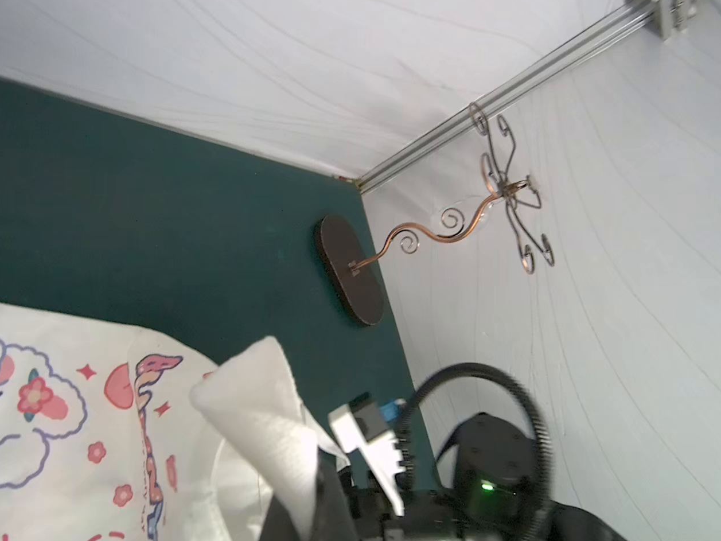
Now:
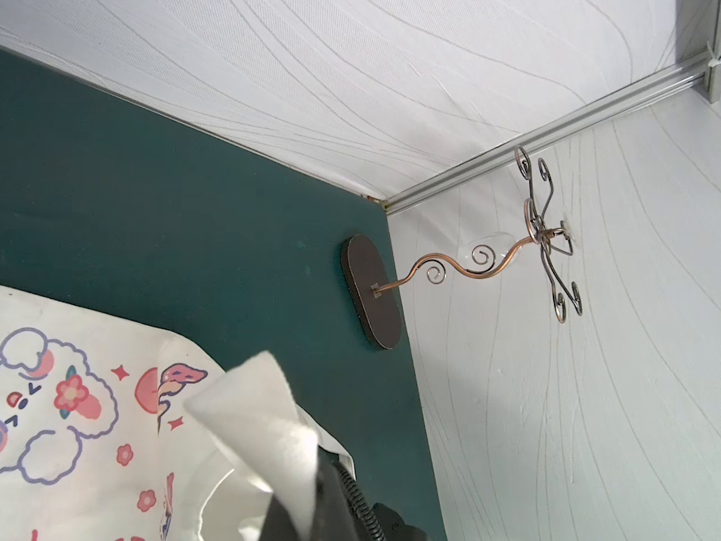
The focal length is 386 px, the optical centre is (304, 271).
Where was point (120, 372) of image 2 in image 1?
[86, 371]
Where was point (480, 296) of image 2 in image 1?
[458, 261]
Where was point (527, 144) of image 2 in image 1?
[490, 104]
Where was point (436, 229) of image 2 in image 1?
[411, 202]
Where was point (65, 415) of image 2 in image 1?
[29, 418]
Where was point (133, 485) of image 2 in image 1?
[108, 481]
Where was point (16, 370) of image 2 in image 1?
out of view
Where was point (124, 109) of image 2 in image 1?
[70, 109]
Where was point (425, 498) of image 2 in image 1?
[423, 468]
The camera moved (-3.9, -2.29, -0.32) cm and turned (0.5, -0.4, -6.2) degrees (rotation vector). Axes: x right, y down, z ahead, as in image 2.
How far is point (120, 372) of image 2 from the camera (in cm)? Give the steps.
In image 1: (86, 371)
Lens distortion: small
Corrected for the turn = (86, 371) rotated by (-0.5, 0.4, 6.2) degrees = (79, 350)
Parallax in x = 79 - 120 = -41 px
Pixels from centre = 79 - 304 = -225 px
Depth = (focal length * move right - pixels from centre * move ahead) / parallax = (386 * (-3.9) - (-225) * (-0.32)) / (-41) = (-1505.4 - 72) / (-41) = -1577.4 / (-41) = 38.5 cm
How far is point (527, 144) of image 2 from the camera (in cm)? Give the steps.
In image 1: (490, 104)
Lens distortion: small, but non-square pixels can throw off triangulation
Estimated depth ~ 74.0 cm
